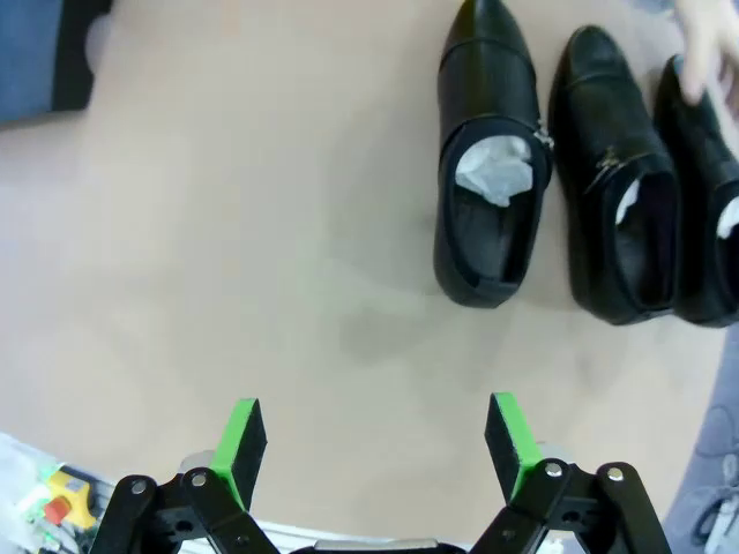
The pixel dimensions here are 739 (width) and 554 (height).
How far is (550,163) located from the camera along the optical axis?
0.27 m

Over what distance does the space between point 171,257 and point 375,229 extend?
0.624 ft

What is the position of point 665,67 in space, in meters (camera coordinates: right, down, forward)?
(0.304, -0.224, 0.310)

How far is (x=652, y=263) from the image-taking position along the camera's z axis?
28.4 cm

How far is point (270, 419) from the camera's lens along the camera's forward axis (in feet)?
1.21

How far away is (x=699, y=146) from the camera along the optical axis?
0.914 ft

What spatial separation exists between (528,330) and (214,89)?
0.36 m

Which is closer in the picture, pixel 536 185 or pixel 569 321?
pixel 536 185

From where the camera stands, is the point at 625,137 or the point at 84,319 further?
the point at 84,319

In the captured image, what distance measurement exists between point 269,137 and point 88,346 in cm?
28.5

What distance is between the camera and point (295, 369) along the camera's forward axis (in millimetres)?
365

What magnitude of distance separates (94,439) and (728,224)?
673mm

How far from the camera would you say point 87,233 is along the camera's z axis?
0.36 metres

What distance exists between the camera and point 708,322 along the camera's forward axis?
0.29m

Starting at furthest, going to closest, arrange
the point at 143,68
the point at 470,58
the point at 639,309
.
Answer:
the point at 143,68 → the point at 470,58 → the point at 639,309

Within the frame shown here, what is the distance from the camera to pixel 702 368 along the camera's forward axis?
355 millimetres

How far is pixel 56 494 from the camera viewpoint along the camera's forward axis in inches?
18.70

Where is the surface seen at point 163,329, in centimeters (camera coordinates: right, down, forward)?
(-19.6, 4.1, 36.4)

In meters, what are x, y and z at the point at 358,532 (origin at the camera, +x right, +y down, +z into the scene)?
(-0.011, 0.253, 0.378)

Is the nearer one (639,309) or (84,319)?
(639,309)

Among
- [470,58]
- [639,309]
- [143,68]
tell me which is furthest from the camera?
[143,68]

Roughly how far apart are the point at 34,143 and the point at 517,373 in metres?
0.58

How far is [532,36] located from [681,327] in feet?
1.09
